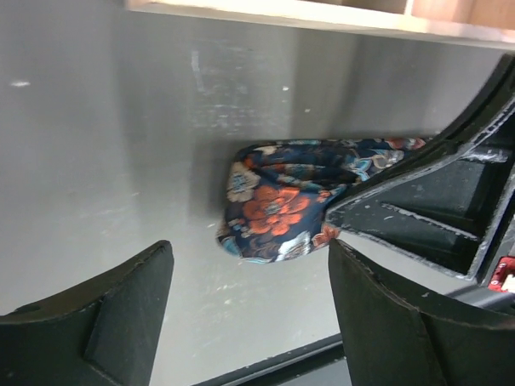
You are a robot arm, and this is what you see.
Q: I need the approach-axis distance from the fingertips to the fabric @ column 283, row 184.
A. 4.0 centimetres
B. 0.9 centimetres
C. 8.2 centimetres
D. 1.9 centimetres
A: A
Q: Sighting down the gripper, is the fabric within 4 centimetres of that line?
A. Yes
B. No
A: A
